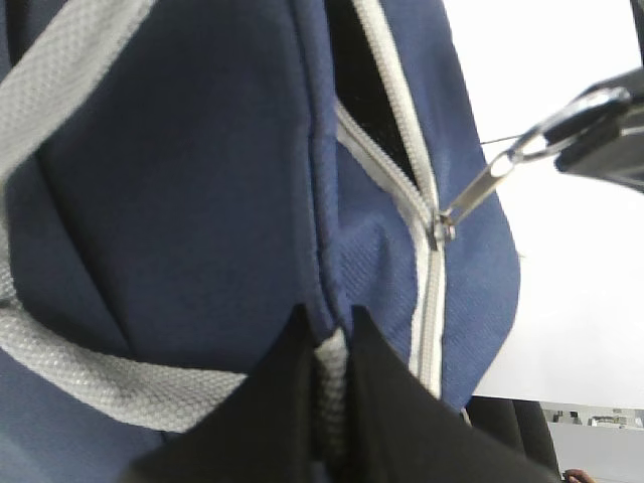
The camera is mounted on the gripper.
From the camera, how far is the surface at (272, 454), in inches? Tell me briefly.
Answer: Around 2.4 in.
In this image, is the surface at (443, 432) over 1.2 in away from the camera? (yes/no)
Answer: yes
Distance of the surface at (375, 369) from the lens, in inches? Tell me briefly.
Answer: 3.4 in or so.
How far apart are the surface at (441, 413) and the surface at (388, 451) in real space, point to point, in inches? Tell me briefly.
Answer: Straight line: 0.6 in.
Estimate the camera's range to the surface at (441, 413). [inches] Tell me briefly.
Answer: 2.9 in.
